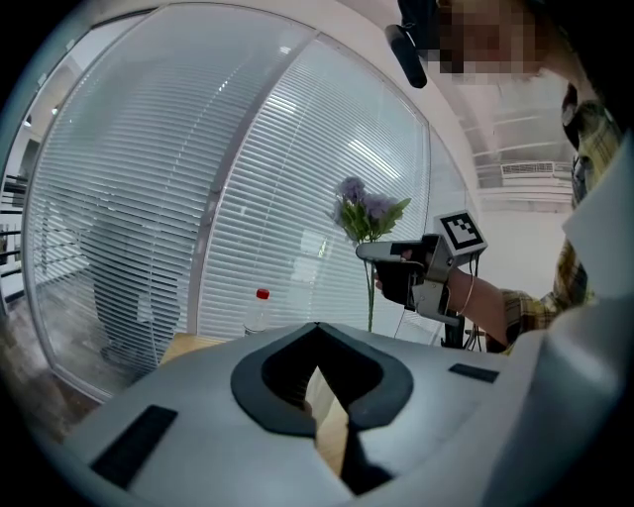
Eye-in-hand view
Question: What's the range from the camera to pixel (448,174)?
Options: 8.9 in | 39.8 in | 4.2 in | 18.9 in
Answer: 39.8 in

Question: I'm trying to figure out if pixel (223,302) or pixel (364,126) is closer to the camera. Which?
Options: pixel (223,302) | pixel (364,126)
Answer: pixel (223,302)

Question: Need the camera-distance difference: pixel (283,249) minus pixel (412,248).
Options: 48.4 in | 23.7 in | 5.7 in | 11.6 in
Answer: 11.6 in

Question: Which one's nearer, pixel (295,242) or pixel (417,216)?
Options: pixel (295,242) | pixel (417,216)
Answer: pixel (295,242)

